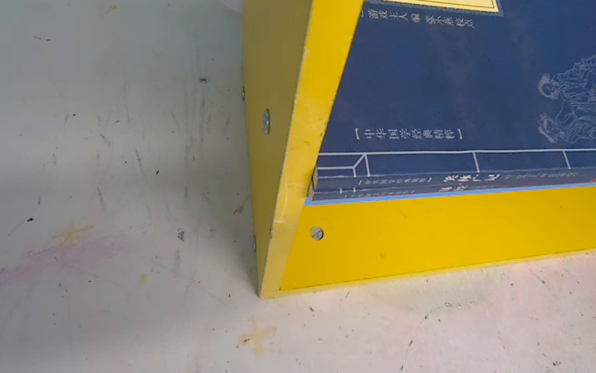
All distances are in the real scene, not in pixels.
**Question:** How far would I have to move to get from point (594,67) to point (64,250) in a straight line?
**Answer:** ~33.3 cm

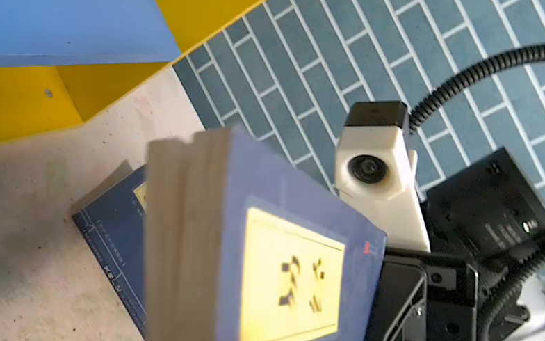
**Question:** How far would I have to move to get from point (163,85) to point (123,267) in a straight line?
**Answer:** ~33.0 cm

